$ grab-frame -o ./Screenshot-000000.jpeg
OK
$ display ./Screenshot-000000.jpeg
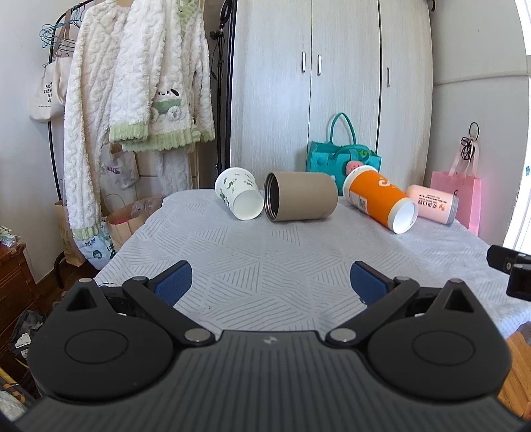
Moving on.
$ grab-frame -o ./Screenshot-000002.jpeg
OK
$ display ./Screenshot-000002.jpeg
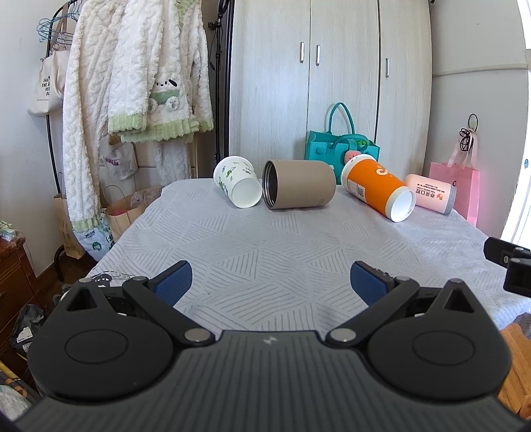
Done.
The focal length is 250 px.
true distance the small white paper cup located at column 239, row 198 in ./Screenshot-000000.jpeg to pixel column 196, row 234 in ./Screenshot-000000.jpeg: 9 centimetres
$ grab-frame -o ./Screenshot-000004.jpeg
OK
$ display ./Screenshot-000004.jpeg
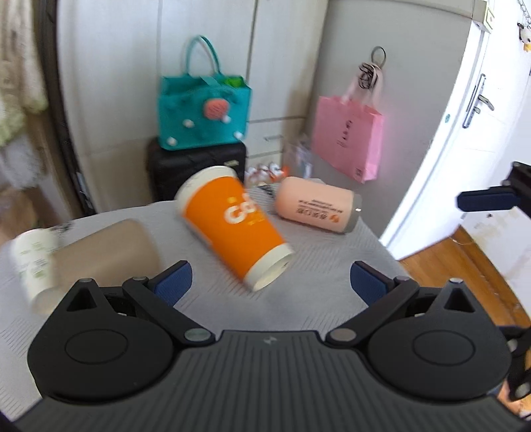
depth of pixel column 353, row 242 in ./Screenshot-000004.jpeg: 35 centimetres
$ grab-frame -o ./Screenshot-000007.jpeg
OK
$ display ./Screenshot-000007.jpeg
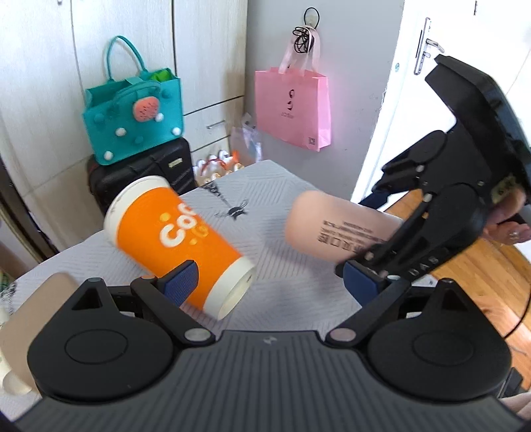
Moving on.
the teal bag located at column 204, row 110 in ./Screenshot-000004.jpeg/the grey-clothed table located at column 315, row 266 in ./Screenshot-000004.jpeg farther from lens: the teal bag
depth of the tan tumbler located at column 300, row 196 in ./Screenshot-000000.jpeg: 36 centimetres
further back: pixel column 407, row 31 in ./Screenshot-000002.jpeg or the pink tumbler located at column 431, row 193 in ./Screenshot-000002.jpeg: pixel column 407, row 31 in ./Screenshot-000002.jpeg
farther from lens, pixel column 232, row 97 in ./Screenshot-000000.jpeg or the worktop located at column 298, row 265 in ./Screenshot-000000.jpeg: pixel column 232, row 97 in ./Screenshot-000000.jpeg
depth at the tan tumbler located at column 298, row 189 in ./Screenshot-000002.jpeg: 36 centimetres
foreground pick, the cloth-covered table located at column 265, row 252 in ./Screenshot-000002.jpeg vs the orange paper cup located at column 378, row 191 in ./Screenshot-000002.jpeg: the cloth-covered table
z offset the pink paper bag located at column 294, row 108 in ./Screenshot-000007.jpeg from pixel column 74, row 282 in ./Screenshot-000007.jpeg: 67 centimetres
